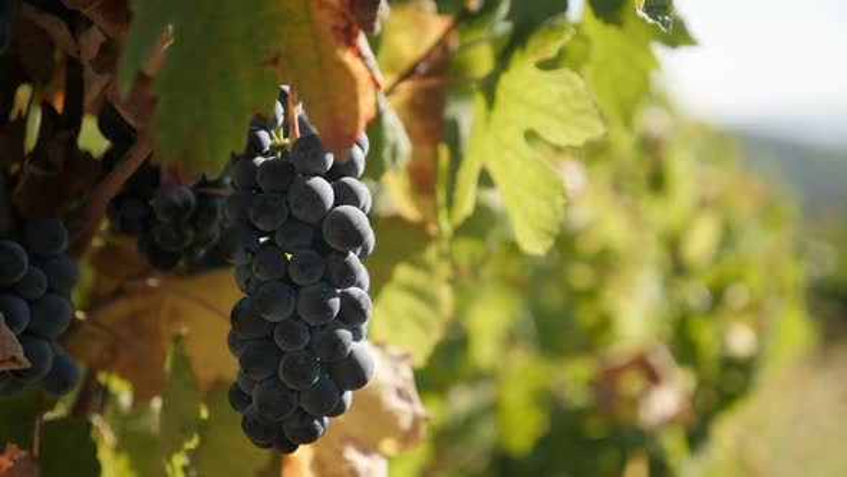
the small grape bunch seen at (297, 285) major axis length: 114 millimeters
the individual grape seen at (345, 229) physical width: 15 millimeters
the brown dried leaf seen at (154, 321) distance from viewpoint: 583 millimeters
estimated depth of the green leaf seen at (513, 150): 582 millimeters
